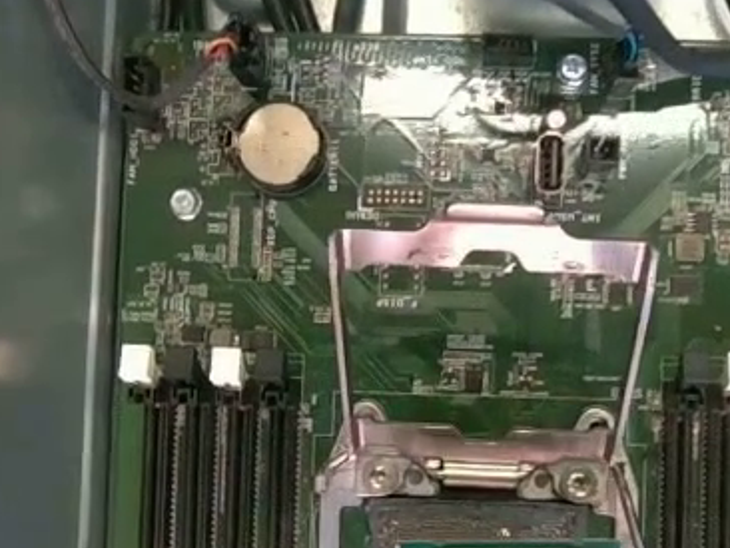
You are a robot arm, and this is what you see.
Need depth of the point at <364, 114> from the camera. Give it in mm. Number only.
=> 200
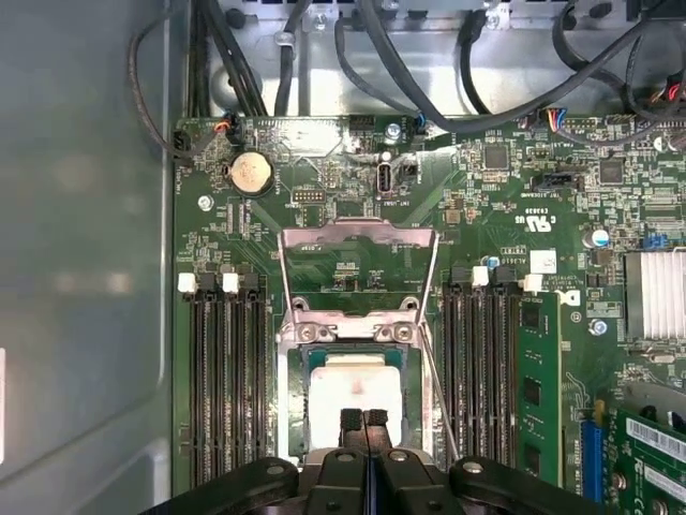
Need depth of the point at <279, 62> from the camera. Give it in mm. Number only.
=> 233
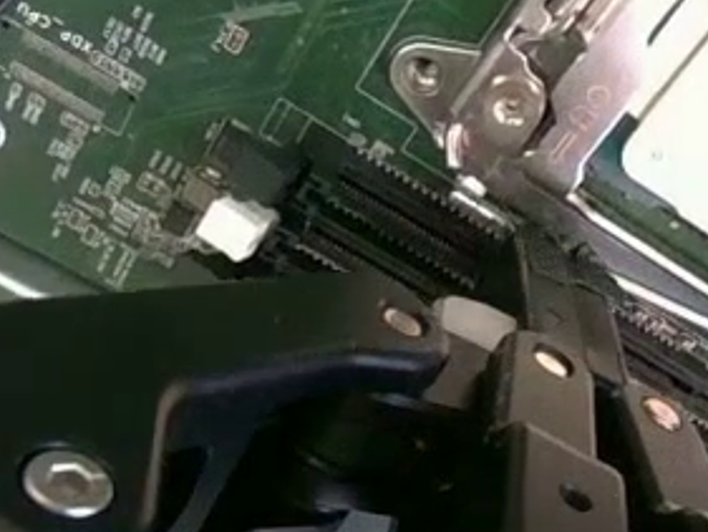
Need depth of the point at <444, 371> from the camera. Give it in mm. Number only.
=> 116
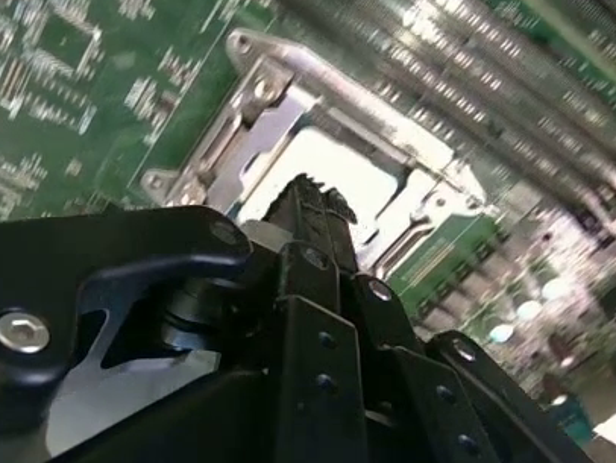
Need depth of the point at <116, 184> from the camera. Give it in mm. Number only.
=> 205
